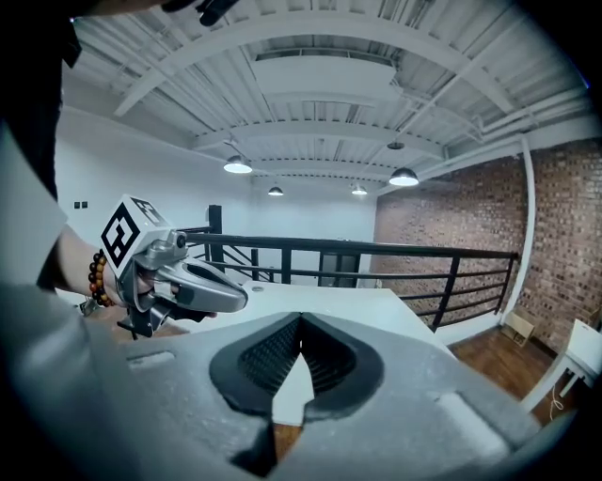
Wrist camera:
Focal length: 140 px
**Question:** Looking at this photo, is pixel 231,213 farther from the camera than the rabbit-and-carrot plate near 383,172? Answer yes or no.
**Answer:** Not in the image.

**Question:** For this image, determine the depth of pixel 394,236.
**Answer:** 14.9 ft.

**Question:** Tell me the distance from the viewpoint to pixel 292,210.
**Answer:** 20.5 ft.

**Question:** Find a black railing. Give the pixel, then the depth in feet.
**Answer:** 376,245, 2.9 ft

